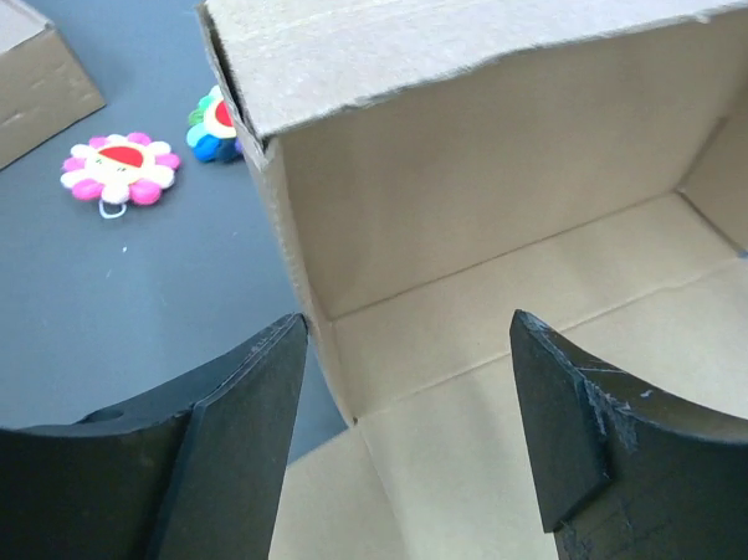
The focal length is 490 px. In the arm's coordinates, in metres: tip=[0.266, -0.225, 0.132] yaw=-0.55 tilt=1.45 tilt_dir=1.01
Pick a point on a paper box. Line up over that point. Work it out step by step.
Paper box: pixel (47, 91)
Where the gripper would land: (402, 425)
Error right in the picture ≈ -0.243 m
Error up in the picture ≈ 0.209 m
Picture right, in the arm's axes = (cos(yaw), sin(yaw)) = (cos(-0.55), sin(-0.55)) = (0.853, -0.523)
Picture up, in the arm's axes = (-sin(yaw), cos(yaw)) = (0.523, 0.853)
Move = error right × picture right + error up × picture up = -0.243 × (0.853, -0.523) + 0.209 × (0.523, 0.853) = (-0.098, 0.305) m
New position = tip + move = (0.266, -0.225) + (-0.098, 0.305) = (0.168, 0.080) m
Distance to move = √((-0.098)² + 0.305²) = 0.320 m
Already lined up (within 0.02 m)? 0.320 ≥ 0.02, so no
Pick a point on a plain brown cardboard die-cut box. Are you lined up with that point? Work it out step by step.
Plain brown cardboard die-cut box: pixel (478, 143)
Where the gripper would land: (402, 425)
Error right in the picture ≈ 0.030 m
Error up in the picture ≈ 0.085 m
Picture right, in the arm's axes = (cos(yaw), sin(yaw)) = (cos(-0.55), sin(-0.55)) = (0.853, -0.523)
Picture up, in the arm's axes = (-sin(yaw), cos(yaw)) = (0.523, 0.853)
Move = error right × picture right + error up × picture up = 0.030 × (0.853, -0.523) + 0.085 × (0.523, 0.853) = (0.070, 0.057) m
New position = tip + move = (0.266, -0.225) + (0.070, 0.057) = (0.336, -0.168) m
Distance to move = √(0.070² + 0.057²) = 0.090 m
Lined up (within 0.02 m)? 0.090 ≥ 0.02, so no
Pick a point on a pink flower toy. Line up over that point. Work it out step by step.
Pink flower toy: pixel (114, 169)
Where the gripper would land: (402, 425)
Error right in the picture ≈ -0.182 m
Error up in the picture ≈ 0.148 m
Picture right, in the arm's axes = (cos(yaw), sin(yaw)) = (cos(-0.55), sin(-0.55)) = (0.853, -0.523)
Picture up, in the arm's axes = (-sin(yaw), cos(yaw)) = (0.523, 0.853)
Move = error right × picture right + error up × picture up = -0.182 × (0.853, -0.523) + 0.148 × (0.523, 0.853) = (-0.078, 0.221) m
New position = tip + move = (0.266, -0.225) + (-0.078, 0.221) = (0.188, -0.004) m
Distance to move = √((-0.078)² + 0.221²) = 0.234 m
Already lined up (within 0.02 m)? 0.234 ≥ 0.02, so no
